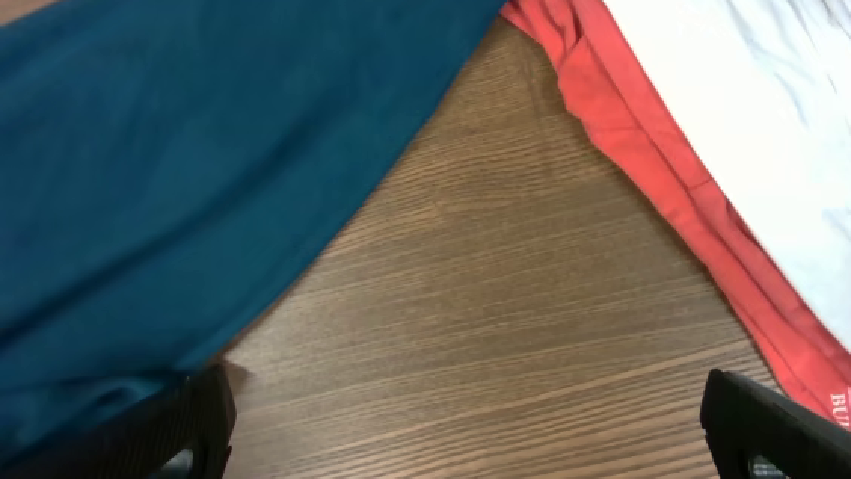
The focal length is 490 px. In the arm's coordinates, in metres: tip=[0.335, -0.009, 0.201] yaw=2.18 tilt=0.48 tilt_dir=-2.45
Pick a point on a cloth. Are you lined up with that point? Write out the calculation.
Cloth: pixel (833, 157)
Spot straight below the gripper: (494, 285)
Offset right in the image ≈ 0.188 m
Offset up in the image ≈ 0.075 m
Image right, in the arm's axes = (cos(yaw), sin(yaw)) = (cos(2.18), sin(2.18)) = (-0.572, 0.820)
Image up, in the arm's axes = (-sin(yaw), cos(yaw)) = (-0.820, -0.572)
Move = offset right × image right + offset up × image up = 0.188 × (-0.572, 0.820) + 0.075 × (-0.820, -0.572) = (-0.169, 0.111) m
Goal = tip + move = (0.335, -0.009) + (-0.169, 0.111) = (0.166, 0.102) m
Distance to move = √((-0.169)² + 0.111²) = 0.202 m
Lined up (within 0.02 m)? 0.202 ≥ 0.02, so no
